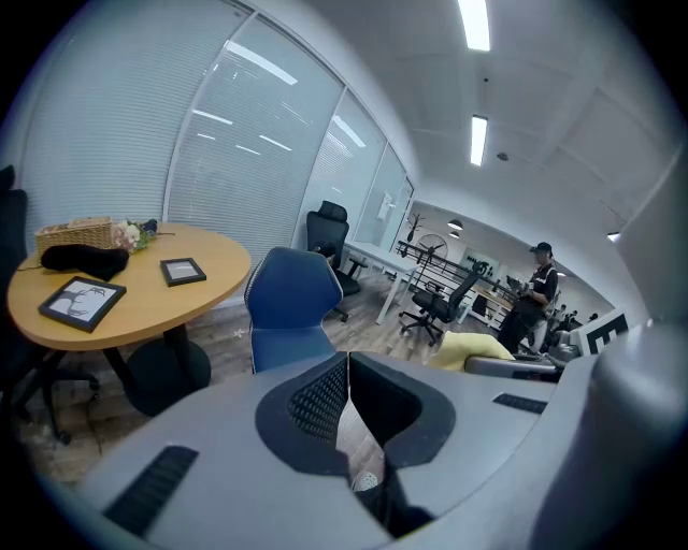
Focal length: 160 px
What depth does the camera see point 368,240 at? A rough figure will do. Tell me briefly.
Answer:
I'd estimate 9ft.
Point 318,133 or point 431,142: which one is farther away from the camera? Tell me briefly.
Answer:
Point 431,142 is further away.
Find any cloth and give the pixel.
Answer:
474,349
